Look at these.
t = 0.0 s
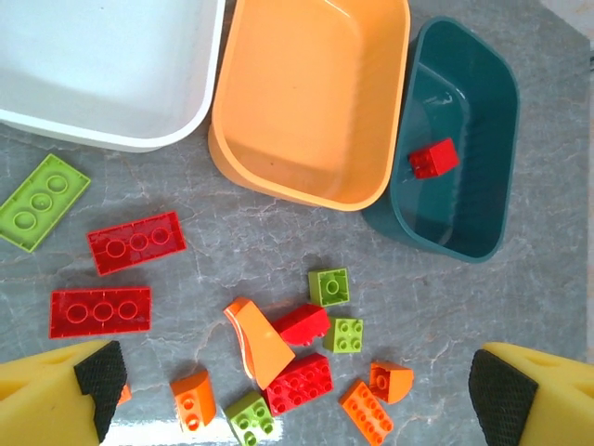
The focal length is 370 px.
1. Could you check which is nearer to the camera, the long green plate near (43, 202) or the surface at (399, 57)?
the long green plate near (43, 202)
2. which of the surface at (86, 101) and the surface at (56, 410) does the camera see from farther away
the surface at (86, 101)
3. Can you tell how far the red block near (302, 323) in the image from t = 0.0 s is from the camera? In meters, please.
around 0.31 m
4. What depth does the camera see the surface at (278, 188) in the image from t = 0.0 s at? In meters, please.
around 0.27 m
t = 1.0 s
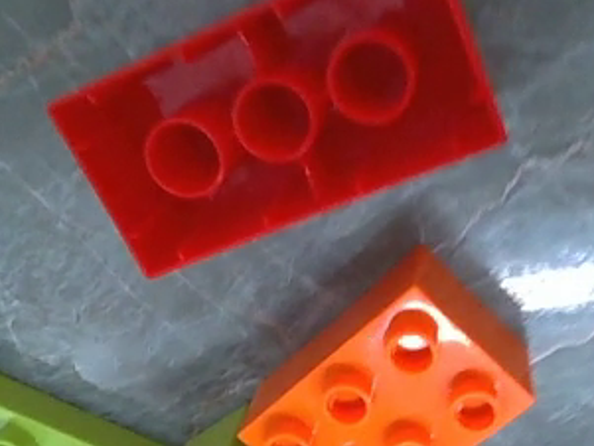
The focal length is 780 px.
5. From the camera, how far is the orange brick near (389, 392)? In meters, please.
around 0.14 m
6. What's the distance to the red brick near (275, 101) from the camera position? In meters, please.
around 0.12 m
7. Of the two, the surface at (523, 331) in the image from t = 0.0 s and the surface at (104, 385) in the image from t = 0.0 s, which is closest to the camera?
the surface at (104, 385) in the image from t = 0.0 s
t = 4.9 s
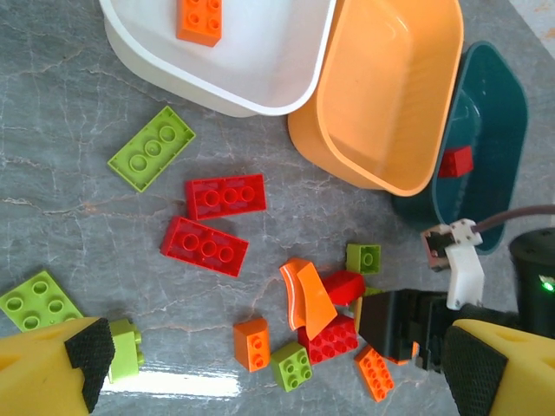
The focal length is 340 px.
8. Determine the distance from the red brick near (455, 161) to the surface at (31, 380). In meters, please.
around 0.46 m
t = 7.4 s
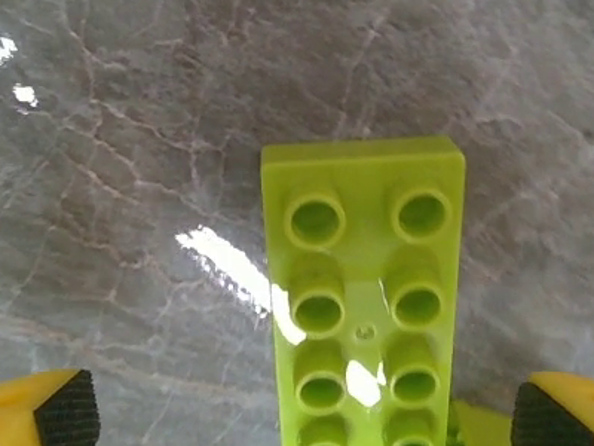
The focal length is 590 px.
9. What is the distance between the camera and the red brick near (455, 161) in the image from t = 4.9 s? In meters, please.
around 0.43 m
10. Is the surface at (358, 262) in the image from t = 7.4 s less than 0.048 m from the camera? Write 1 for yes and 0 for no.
0
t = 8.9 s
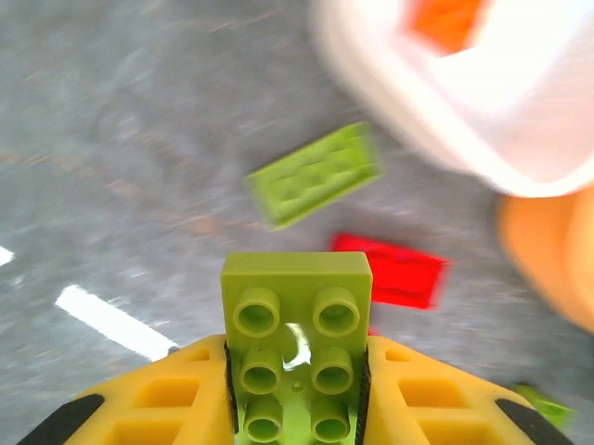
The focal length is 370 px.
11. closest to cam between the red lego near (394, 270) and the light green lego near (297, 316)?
the light green lego
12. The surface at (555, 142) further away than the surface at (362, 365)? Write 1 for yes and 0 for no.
1
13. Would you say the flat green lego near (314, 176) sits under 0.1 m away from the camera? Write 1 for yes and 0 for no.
0
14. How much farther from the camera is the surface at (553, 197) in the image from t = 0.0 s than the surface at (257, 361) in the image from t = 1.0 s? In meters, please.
0.39 m
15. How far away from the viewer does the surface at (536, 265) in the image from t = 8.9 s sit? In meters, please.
around 0.19 m
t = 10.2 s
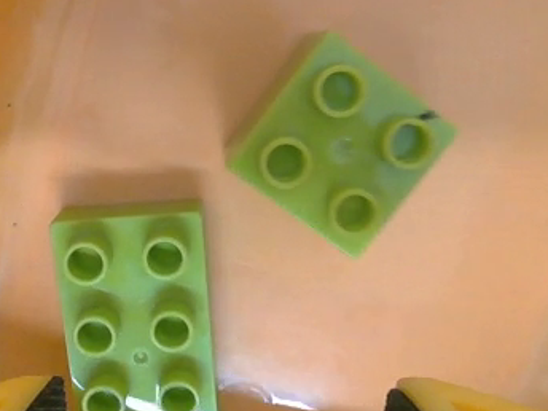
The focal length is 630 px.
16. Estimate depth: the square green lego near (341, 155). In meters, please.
around 0.12 m
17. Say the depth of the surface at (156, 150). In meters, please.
around 0.13 m
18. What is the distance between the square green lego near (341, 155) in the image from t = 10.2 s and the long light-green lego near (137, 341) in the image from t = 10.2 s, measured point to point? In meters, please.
around 0.06 m
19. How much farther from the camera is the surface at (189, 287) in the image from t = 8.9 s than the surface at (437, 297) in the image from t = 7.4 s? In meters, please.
0.10 m
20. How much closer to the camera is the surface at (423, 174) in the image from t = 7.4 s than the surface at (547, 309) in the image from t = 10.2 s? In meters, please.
0.06 m
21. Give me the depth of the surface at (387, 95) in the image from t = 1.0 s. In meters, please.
around 0.12 m
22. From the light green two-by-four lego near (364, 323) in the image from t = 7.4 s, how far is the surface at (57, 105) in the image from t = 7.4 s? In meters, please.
around 0.06 m
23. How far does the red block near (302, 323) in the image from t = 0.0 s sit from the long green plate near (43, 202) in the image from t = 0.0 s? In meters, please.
around 0.22 m
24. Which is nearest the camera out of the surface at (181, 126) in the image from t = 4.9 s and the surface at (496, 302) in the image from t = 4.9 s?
the surface at (181, 126) in the image from t = 4.9 s
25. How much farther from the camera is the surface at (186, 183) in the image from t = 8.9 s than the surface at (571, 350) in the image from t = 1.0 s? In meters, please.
0.04 m
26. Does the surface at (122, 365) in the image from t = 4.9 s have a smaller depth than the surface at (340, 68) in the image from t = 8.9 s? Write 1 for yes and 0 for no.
0
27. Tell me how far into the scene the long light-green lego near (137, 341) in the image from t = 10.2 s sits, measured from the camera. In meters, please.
around 0.13 m
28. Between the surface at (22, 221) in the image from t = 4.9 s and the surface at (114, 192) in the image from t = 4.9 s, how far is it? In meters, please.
around 0.06 m
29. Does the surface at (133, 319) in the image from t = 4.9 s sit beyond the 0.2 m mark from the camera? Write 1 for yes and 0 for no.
1
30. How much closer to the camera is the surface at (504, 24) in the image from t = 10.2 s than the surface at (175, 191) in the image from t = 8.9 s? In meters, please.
0.05 m
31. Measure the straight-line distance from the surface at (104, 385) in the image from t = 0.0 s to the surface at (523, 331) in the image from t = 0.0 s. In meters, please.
around 0.56 m
